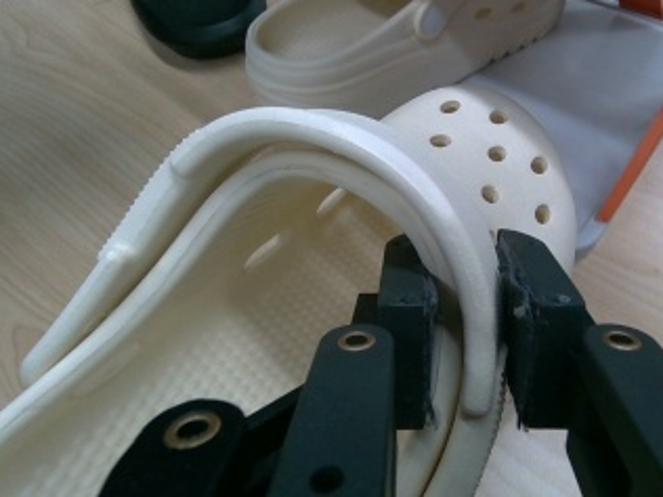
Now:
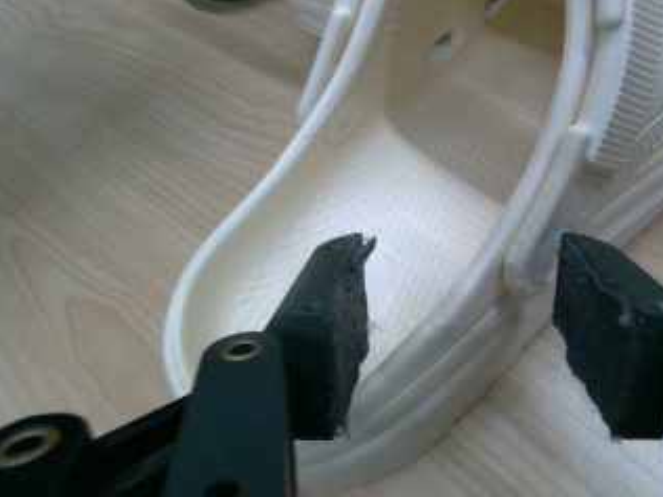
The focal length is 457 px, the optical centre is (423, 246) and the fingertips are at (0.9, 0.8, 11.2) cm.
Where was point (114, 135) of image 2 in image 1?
[72, 173]
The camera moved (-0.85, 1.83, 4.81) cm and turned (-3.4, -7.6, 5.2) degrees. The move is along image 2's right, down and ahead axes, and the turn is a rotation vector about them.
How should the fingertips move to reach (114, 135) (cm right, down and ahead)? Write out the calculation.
In image 1: (72, 173)
Lens distortion: small
Without the rotation = (72, 173) rotated by (3.4, 7.6, -5.2) degrees = (152, 180)
Disparity in y = 180 − 135 = 45 px
Pixels from centre = 180 − 246 = -66 px
Depth = (focal length × move down − pixels from centre × move ahead) / disparity = (457 × 1.83 − (-66) × 4.81) / 45 = (836.31 − (-317.46)) / 45 = 1153.77 / 45 = 25.6 cm
Right of the camera ≈ -17.5 cm
Down from the camera ≈ -6.3 cm
Offset = (right, down, depth) − fingertips = (-17.5, -6.3, 25.6) − (0.9, 0.8, 11.2) = (-18.4, -7.1, 14.4) cm
If I closed now, would that point be between the fingertips? no
